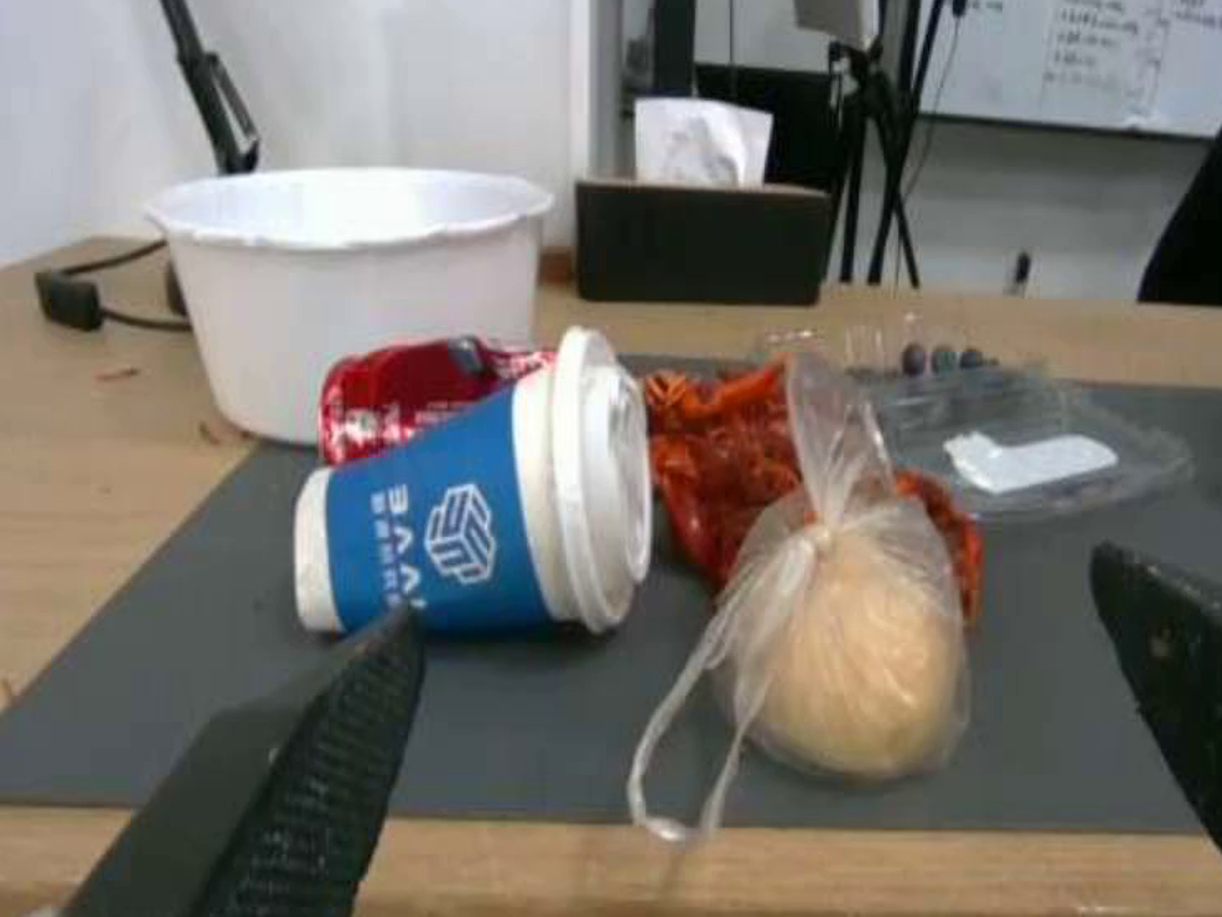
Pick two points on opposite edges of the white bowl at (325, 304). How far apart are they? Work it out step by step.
Real size: about 18.2 cm
Edge pixels: (189, 310), (534, 297)
Size in pixels = sqrt((534 - 189)^2 + (310 - 297)^2) = 345 px
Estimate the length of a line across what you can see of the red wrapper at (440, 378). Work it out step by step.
Real size: about 9.7 cm
Edge pixels: (320, 419), (533, 348)
Size in pixels = sqrt((533 - 320)^2 + (419 - 348)^2) = 225 px
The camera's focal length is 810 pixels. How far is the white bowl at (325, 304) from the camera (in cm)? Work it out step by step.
Distance from the camera = focal length * real size / size in pixels = 810 * 18.2 / 345 = 42.7 cm
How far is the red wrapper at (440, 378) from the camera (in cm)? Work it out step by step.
Distance from the camera = focal length * real size / size in pixels = 810 * 9.7 / 225 = 34.9 cm
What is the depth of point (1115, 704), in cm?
31.1
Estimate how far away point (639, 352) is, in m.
0.613
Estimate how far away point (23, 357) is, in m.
0.532
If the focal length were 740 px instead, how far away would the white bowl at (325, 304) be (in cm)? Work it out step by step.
Distance from the camera = focal length * real size / size in pixels = 740 * 18.2 / 345 = 39.0 cm
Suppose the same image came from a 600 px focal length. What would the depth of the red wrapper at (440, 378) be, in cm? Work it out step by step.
Distance from the camera = focal length * real size / size in pixels = 600 * 9.7 / 225 = 25.9 cm
